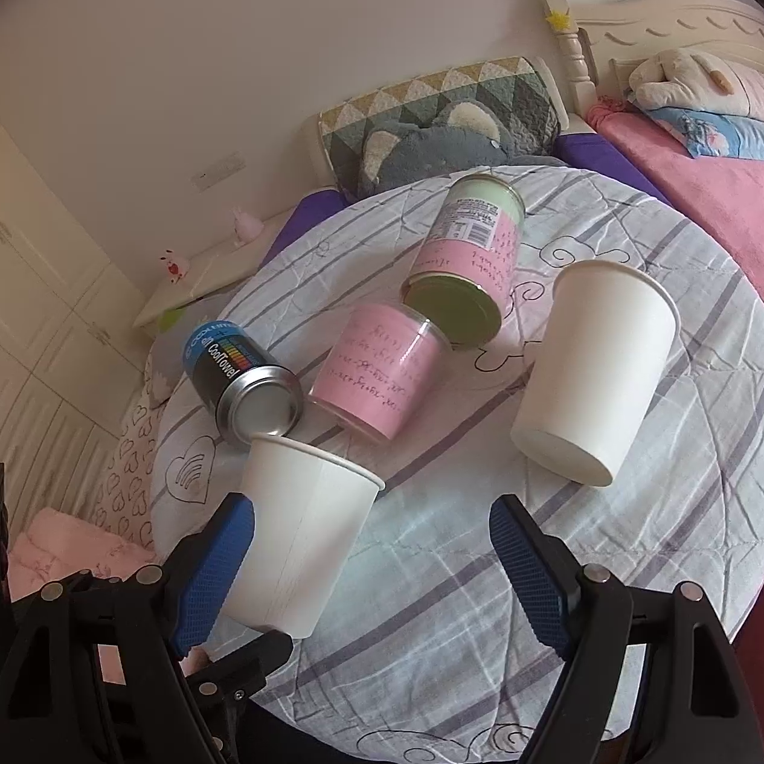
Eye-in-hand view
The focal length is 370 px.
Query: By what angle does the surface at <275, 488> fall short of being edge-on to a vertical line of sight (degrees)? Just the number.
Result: 63
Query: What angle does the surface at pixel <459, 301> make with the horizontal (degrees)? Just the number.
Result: 88
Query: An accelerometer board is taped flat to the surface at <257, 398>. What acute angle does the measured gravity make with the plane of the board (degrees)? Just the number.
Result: 0
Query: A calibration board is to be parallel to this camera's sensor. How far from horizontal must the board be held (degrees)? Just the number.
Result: 45
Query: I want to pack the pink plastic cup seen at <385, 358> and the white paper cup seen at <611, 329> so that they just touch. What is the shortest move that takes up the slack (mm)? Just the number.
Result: 59
